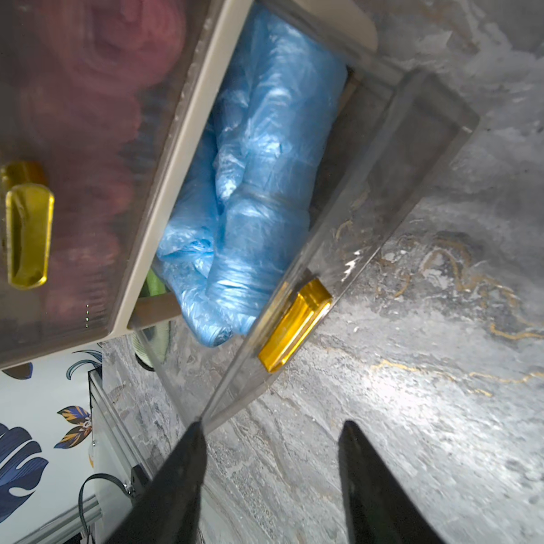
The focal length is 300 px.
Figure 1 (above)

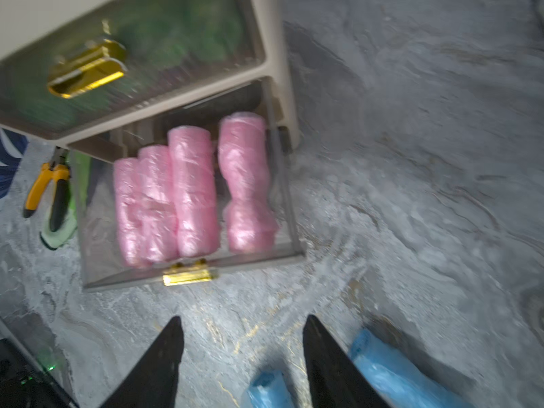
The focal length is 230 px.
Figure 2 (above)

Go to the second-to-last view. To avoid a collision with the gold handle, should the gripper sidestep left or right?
right

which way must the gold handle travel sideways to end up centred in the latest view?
right

